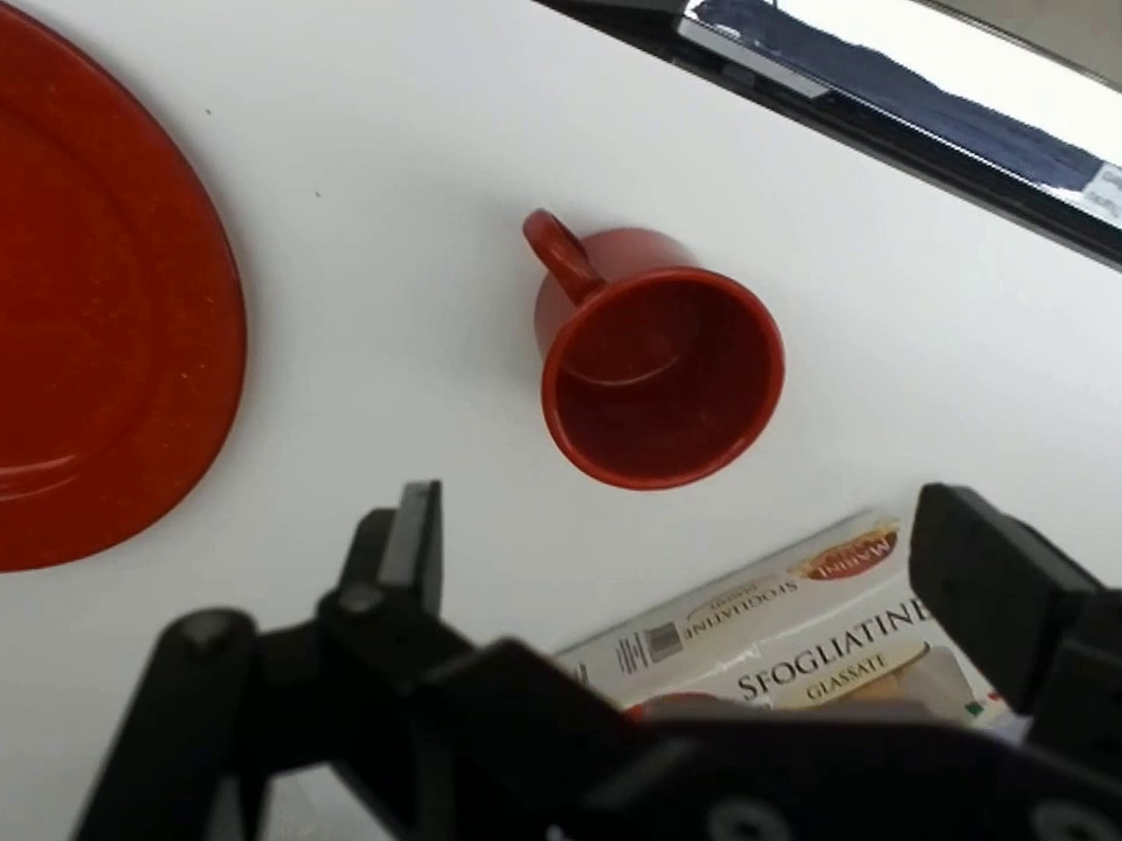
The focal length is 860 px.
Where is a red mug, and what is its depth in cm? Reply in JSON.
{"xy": [658, 336], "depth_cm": 39.4}
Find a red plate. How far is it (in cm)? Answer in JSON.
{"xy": [40, 282], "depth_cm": 36.2}
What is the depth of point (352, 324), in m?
0.384
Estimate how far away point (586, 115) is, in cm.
35.3
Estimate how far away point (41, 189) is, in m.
0.345
